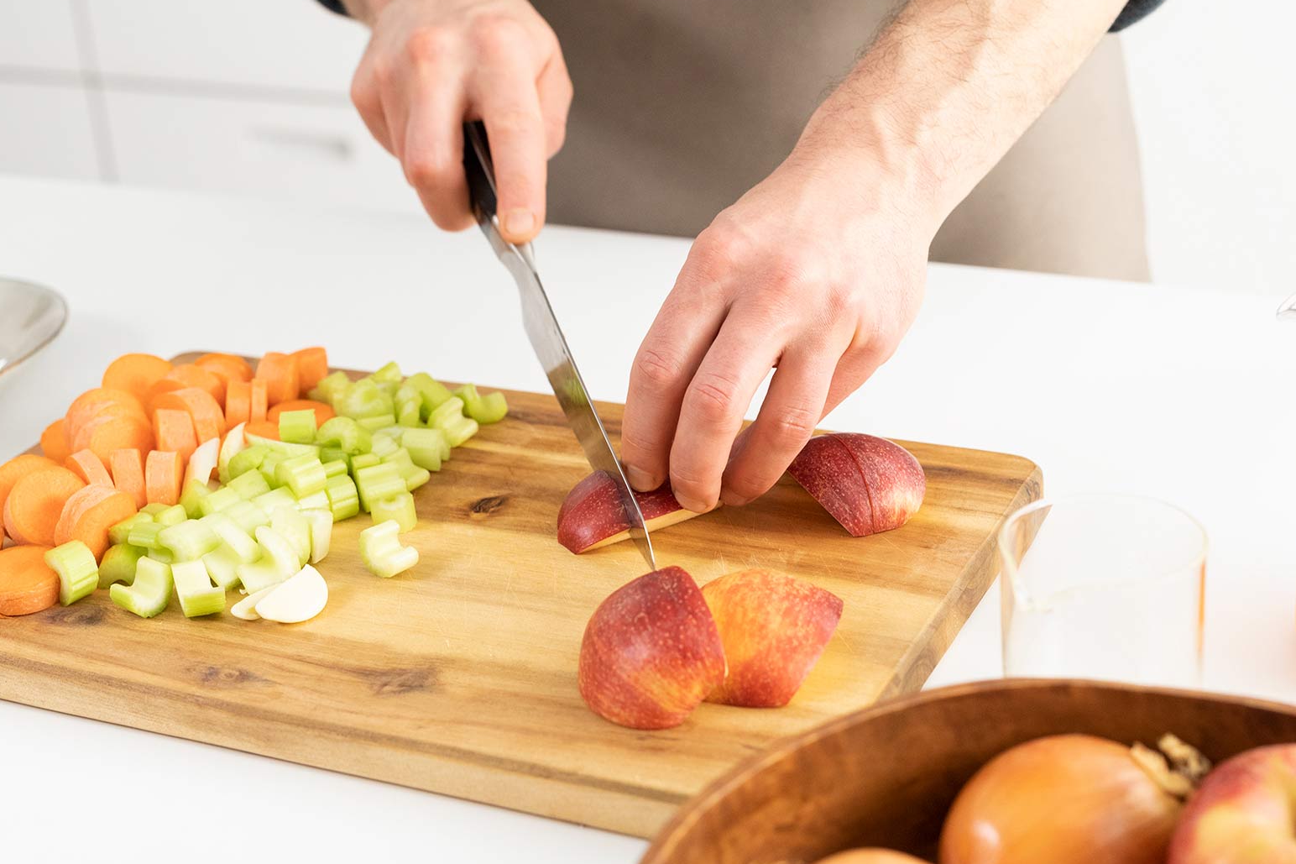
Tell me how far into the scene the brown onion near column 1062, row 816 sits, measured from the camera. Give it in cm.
around 68.4 centimeters

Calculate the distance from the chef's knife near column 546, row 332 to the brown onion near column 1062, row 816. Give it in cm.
around 45.8 centimeters

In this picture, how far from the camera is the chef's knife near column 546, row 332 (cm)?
around 107.1 centimeters

